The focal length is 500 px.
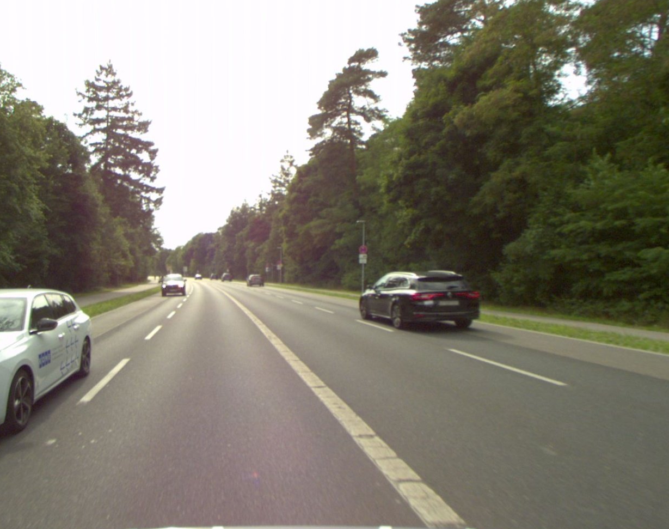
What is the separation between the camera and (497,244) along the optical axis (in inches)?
1186

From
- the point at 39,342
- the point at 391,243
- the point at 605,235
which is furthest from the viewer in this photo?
the point at 391,243

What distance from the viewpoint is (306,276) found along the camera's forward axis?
69.9 metres

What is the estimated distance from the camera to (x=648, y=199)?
57.4 ft

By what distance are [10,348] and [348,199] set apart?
4412 centimetres

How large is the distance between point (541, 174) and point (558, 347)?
12.0 meters

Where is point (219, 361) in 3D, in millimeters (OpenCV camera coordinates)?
(-2235, 1836, 9067)

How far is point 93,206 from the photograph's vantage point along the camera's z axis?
108 ft

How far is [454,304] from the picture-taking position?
36.1ft

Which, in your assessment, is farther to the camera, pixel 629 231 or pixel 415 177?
pixel 415 177

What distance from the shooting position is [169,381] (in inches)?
289

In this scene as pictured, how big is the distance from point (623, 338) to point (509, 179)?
11.2 m

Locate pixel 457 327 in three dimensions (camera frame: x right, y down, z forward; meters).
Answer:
(2.29, 1.29, 10.79)

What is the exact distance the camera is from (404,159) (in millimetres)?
27027

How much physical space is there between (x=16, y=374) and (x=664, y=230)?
18619 millimetres

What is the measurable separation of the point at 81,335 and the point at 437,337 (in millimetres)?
8414

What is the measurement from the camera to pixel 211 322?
16010mm

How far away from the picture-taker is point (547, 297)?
2375 cm

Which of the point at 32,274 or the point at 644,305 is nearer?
the point at 644,305

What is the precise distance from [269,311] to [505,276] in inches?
442

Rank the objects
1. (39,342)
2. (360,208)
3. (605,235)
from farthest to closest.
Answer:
(360,208), (605,235), (39,342)

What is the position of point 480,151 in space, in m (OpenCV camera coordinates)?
(7.45, -6.17, 30.18)

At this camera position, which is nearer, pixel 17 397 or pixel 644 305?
pixel 17 397
